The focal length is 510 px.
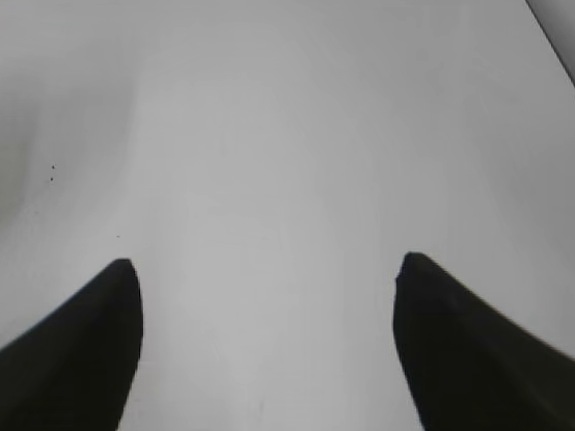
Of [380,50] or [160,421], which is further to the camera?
[380,50]

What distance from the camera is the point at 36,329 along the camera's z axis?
0.288 feet

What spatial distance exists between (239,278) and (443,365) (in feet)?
0.90

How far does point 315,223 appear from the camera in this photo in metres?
0.38

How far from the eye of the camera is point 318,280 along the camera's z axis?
36.0cm

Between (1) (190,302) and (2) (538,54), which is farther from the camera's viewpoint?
(2) (538,54)

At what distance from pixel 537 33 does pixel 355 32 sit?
0.17m

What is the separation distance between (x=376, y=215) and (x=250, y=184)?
0.330 feet

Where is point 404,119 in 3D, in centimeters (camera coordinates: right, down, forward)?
(9.8, -8.1, 43.0)

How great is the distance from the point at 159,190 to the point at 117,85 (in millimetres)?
125

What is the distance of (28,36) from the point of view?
493 millimetres

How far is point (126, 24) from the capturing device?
19.59 inches

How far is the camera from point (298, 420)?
0.32 meters

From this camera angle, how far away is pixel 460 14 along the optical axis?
492 mm

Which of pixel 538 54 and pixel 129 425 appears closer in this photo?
pixel 129 425

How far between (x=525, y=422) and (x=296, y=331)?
11.07 inches

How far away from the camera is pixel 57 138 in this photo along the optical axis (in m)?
0.43

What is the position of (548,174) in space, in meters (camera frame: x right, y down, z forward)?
(0.201, -0.032, 0.400)

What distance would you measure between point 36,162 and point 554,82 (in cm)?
44.5

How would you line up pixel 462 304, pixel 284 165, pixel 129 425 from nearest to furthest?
pixel 462 304 < pixel 129 425 < pixel 284 165

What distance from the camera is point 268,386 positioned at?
32.6 centimetres

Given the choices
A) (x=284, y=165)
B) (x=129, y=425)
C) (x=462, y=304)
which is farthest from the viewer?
(x=284, y=165)

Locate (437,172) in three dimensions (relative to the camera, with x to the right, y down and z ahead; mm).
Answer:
(118, -34, 403)
